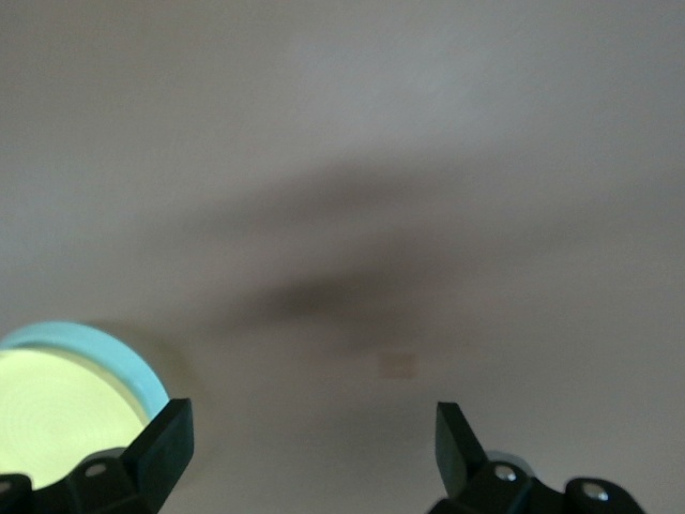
Q1. If I'm looking through this camera, how far away is pixel (189, 330), in m? Number only.
A1. 0.344

Q2. what is distance of pixel (563, 250) to the camera
(in m) Number only.
A2. 0.302

Q3. In this image, which is closer: pixel (430, 396) or pixel (650, 26)?
A3. pixel (650, 26)

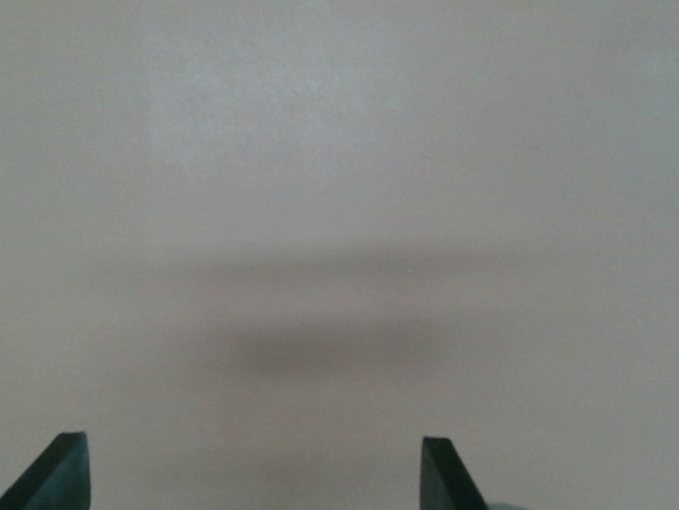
Q4. If I'm looking through this camera, how far away is pixel (486, 217), in m? Number only.
A4. 0.559

Q5. what is distance of pixel (412, 474) to the camera
(in m) Number only.
A5. 0.597

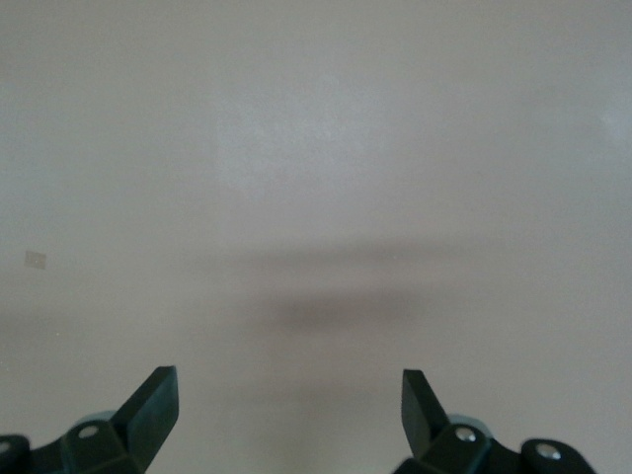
Q6. If I'm looking through this camera, how far away is pixel (92, 93), in m? Number only.
A6. 0.522

Q7. what is distance of pixel (529, 233) to the camera
(in m) Number only.
A7. 0.550

